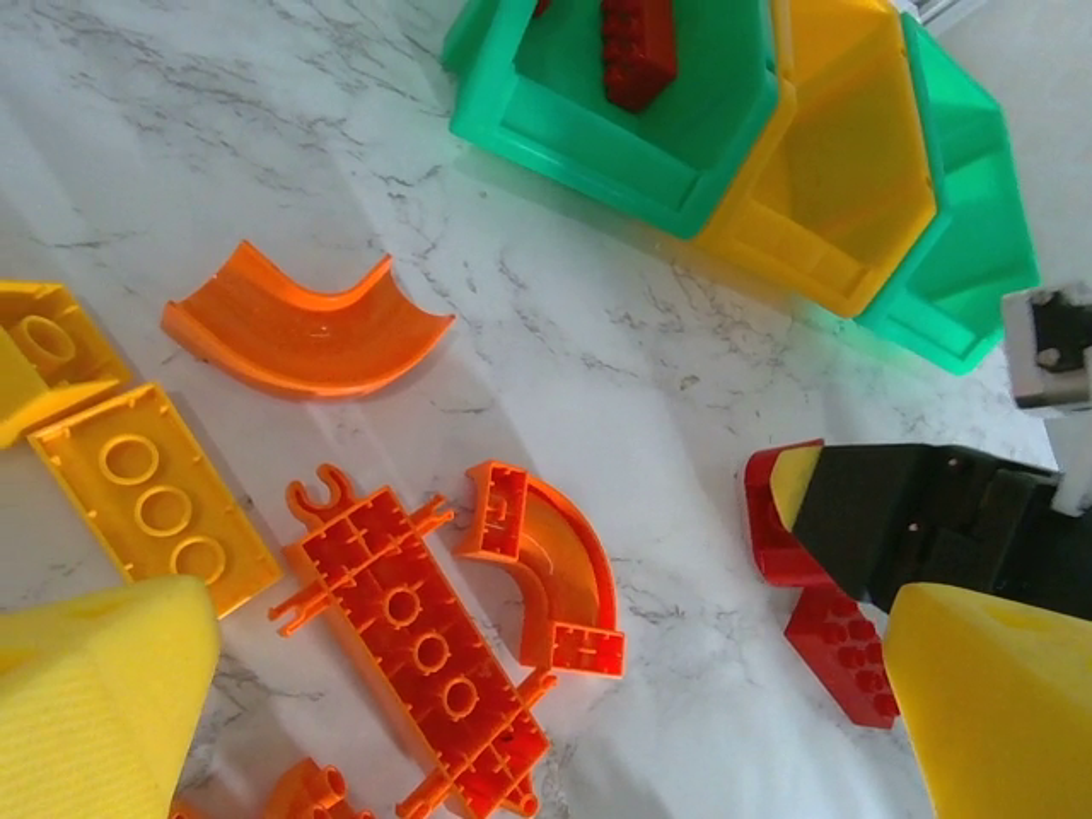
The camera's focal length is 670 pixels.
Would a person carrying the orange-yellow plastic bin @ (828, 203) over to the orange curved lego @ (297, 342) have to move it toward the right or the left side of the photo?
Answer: left
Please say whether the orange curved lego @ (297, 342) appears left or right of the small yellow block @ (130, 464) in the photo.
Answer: right
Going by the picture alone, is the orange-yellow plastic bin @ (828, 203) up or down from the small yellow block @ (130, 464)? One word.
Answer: up
